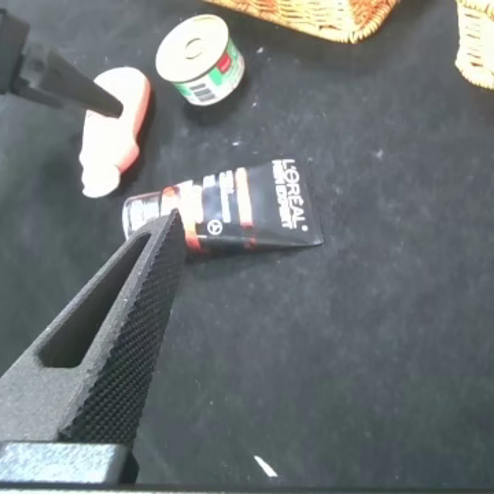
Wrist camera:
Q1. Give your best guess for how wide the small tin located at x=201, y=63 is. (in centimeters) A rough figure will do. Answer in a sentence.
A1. The small tin located at x=201, y=63 measures 7 cm across.

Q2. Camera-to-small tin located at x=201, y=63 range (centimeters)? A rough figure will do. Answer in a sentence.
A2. From the lens, the small tin located at x=201, y=63 is about 35 cm away.

